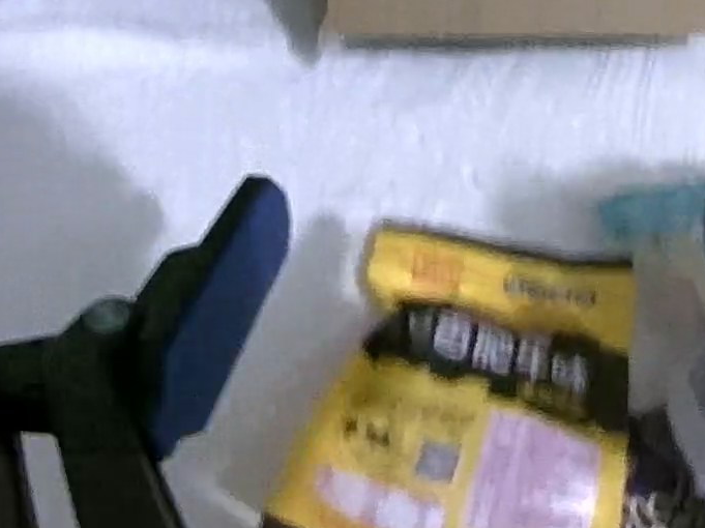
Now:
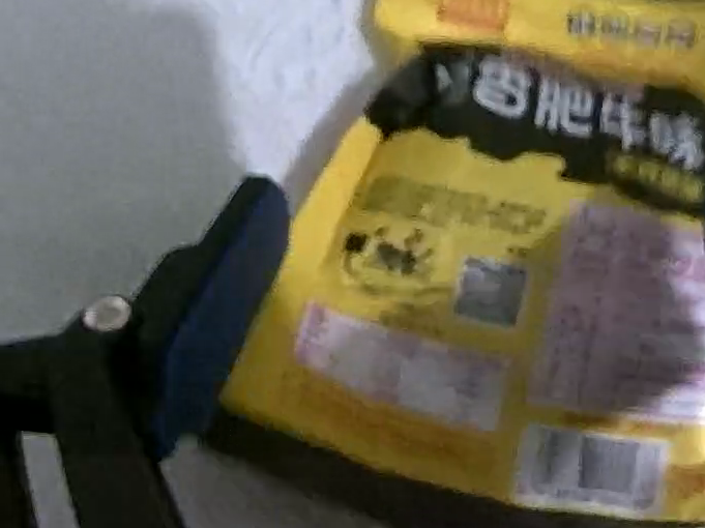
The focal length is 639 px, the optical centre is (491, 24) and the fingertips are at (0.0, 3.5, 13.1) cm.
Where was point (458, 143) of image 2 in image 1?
[421, 369]
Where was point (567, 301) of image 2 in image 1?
[485, 471]
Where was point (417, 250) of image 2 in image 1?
[391, 432]
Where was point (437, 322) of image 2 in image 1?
[402, 477]
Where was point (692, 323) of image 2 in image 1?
[567, 489]
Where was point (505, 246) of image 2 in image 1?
[448, 435]
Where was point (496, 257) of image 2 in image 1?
[441, 441]
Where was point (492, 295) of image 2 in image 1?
[438, 464]
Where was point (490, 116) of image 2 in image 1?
[443, 353]
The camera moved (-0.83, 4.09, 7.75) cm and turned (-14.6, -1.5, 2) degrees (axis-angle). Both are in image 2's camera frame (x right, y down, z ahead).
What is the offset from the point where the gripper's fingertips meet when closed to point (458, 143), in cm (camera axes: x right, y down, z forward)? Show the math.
Match in image 1: (421, 369)
Lens distortion: too large to triangulate
Depth: about 13.9 cm
Right of the camera = (x - centre x) * depth / focal length = (458 - 491) * 13.9 / 639 = -0.7 cm
Down from the camera = (y - centre y) * depth / focal length = (143 - 24) * 13.9 / 639 = 2.6 cm
From the fingertips = (right, down, depth) - fingertips = (-0.7, 2.6, 13.9) - (0.0, 3.5, 13.1) = (-0.7, -0.9, 0.8) cm
Between the fingers? maybe
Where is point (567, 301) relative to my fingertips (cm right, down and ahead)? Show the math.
Match in image 1: (485, 471)
Lens distortion: too large to triangulate
Depth: about 12.0 cm
Right of the camera: about 1.5 cm
Down from the camera: about 5.6 cm
From the fingertips = (right, down, depth) - fingertips = (1.5, 5.6, 12.0) - (0.0, 3.5, 13.1) = (1.5, 2.1, -1.1) cm
Between the fingers? maybe
